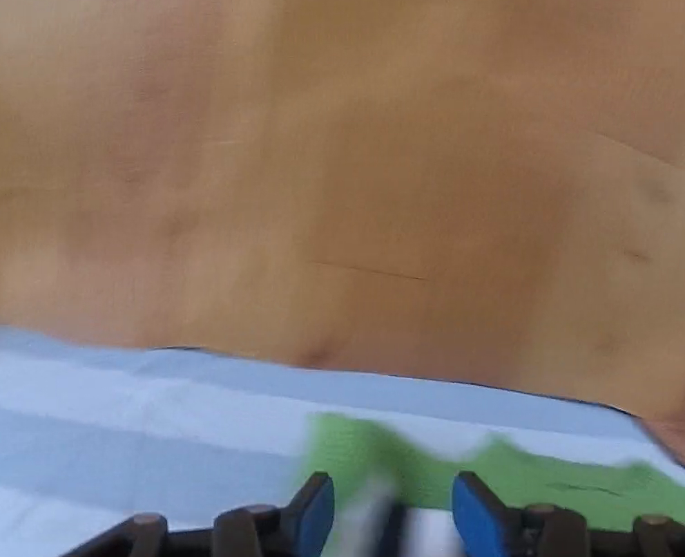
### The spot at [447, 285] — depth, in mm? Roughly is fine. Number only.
371

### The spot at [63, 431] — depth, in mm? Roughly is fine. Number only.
246

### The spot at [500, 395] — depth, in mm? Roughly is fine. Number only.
384

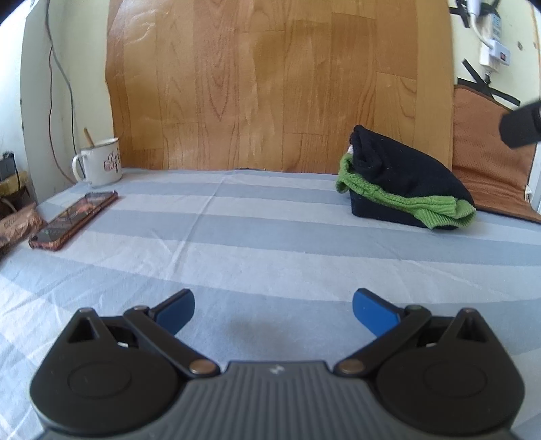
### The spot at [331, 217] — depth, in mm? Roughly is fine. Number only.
294

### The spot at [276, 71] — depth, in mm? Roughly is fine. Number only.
399

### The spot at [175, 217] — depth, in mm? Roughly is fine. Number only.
288

